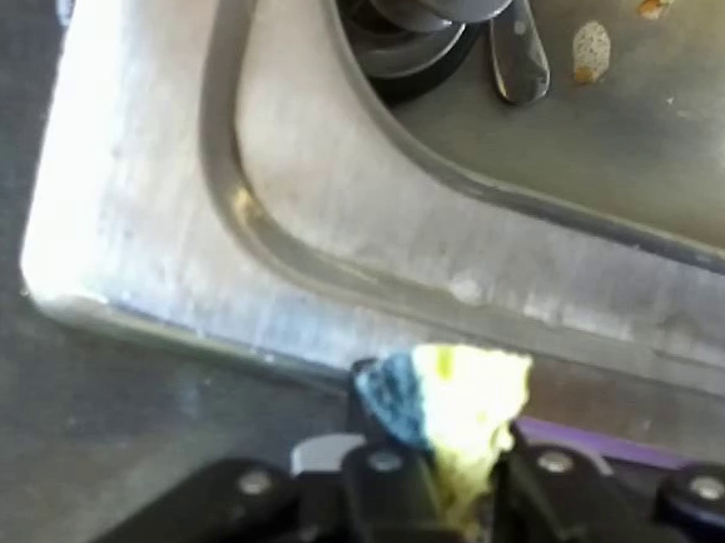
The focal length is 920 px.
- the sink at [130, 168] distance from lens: 146 millimetres.
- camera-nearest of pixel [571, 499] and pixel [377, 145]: Pixel [571, 499].
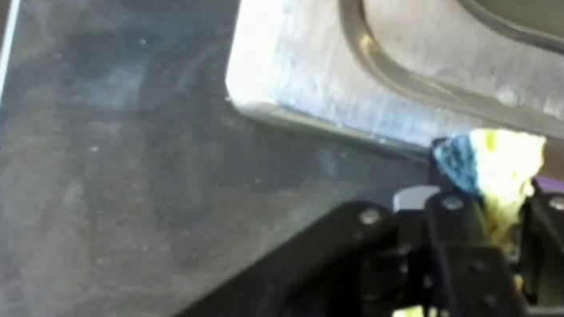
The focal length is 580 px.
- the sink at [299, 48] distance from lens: 149 millimetres.
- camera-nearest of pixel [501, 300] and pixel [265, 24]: Pixel [501, 300].
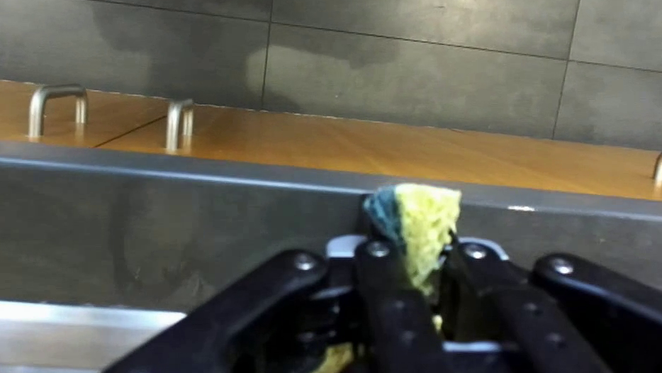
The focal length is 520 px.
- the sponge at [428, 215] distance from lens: 148 millimetres.
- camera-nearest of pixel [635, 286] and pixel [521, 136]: Pixel [635, 286].
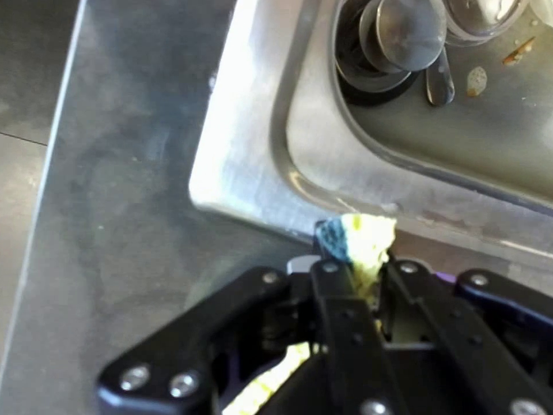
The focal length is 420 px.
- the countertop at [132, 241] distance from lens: 162 millimetres.
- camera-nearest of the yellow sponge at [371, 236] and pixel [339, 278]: Pixel [339, 278].
